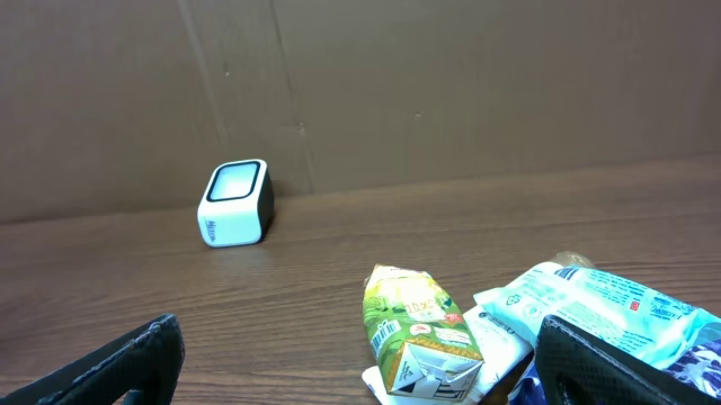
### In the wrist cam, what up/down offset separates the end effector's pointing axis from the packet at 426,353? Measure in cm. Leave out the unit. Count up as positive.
-11.1

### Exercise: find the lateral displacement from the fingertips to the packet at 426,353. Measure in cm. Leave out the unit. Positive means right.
4.3

